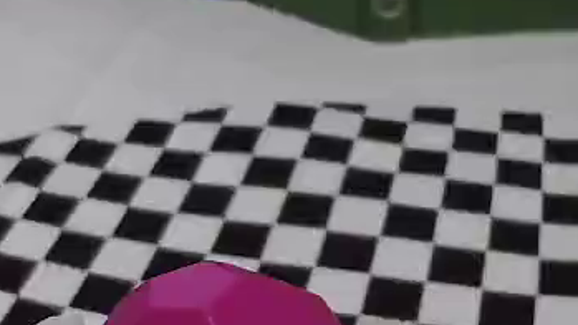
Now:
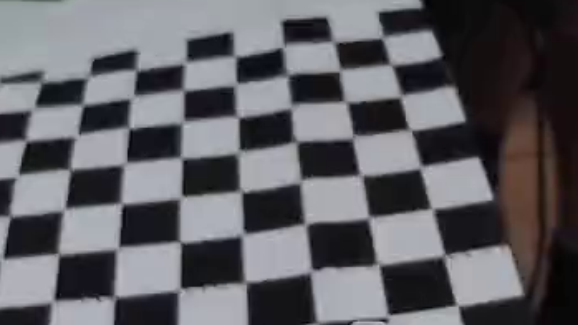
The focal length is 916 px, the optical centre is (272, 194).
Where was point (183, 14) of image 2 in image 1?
[496, 85]
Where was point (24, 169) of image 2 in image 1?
[343, 191]
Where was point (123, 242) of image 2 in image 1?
[431, 278]
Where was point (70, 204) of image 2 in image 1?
[385, 233]
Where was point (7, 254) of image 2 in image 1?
[320, 263]
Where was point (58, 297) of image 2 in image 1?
[365, 312]
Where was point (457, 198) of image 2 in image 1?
out of view
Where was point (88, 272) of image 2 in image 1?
[396, 296]
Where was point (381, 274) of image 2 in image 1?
out of view
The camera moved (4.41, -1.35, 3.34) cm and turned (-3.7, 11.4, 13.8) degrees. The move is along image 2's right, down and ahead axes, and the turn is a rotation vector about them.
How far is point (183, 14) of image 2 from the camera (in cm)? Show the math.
Match in image 1: (496, 85)
Lens distortion: too large to triangulate
Depth ≈ 39.2 cm
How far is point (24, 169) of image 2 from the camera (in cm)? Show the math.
Match in image 1: (343, 191)
Lens distortion: too large to triangulate
Depth ≈ 32.5 cm
